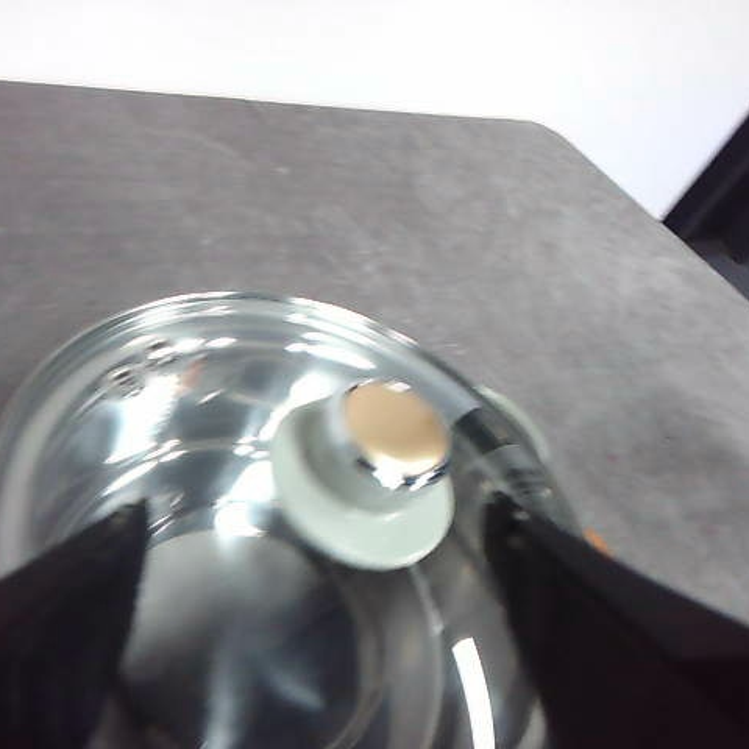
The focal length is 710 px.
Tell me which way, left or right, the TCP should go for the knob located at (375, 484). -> right
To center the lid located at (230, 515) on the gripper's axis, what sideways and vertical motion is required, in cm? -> 4.6 left / 11.8 down
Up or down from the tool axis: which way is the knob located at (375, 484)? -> down
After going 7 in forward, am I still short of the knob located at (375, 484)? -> no
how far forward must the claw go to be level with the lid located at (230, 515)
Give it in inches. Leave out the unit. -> 7.9
